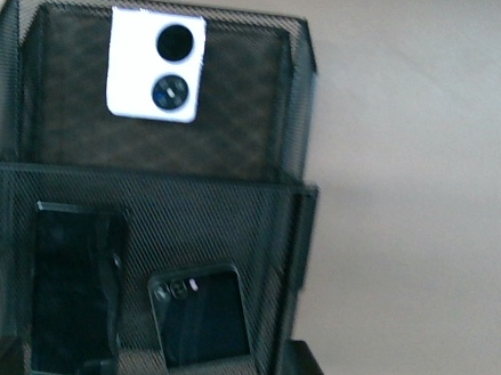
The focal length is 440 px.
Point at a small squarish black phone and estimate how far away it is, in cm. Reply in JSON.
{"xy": [201, 316], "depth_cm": 35.0}
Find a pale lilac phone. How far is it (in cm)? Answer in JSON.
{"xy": [158, 64], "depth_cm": 36.5}
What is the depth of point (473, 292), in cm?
51.8
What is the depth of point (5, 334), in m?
0.377
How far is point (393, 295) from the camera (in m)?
0.514
